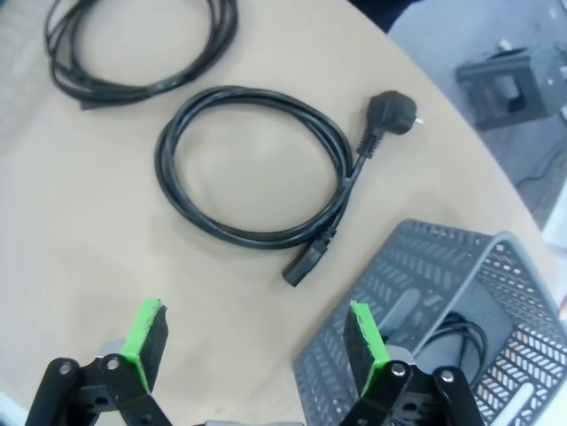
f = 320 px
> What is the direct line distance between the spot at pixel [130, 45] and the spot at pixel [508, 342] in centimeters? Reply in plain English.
The spot at pixel [130, 45] and the spot at pixel [508, 342] sit about 58.1 cm from each other.
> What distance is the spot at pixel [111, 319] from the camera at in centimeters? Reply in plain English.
As far as I can tell, the spot at pixel [111, 319] is 26.6 cm from the camera.
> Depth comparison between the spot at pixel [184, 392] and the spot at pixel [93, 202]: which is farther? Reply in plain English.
Between the spot at pixel [184, 392] and the spot at pixel [93, 202], the object deeper in the scene is the spot at pixel [184, 392].
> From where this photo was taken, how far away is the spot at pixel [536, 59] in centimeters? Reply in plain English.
The estimated depth of the spot at pixel [536, 59] from the camera is 84.8 cm.
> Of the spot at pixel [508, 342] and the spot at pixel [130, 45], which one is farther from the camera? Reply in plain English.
Ranking the spot at pixel [130, 45] and the spot at pixel [508, 342] by depth, the farther comes out as the spot at pixel [508, 342].
